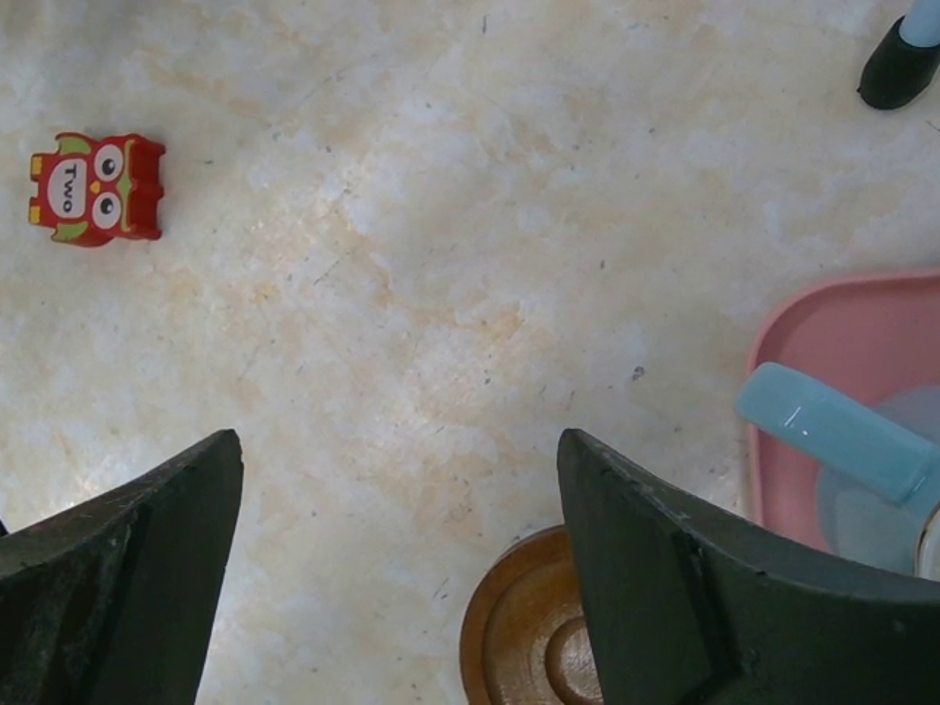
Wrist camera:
Measured from the fingertips, the light blue mug is 0.11m away.
The Euclidean distance from the gripper fingertips to the tan coaster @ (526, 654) is 0.15m.
The lateral correction needed for the pink tray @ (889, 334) is to the right.
